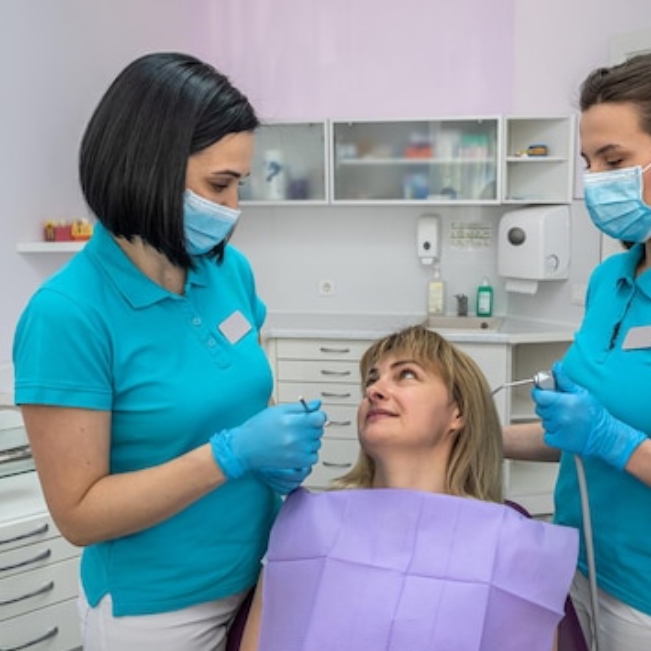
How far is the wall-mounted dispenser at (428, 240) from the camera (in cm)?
408.6
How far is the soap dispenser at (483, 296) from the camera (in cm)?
404.3
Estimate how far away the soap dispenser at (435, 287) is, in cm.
413.3
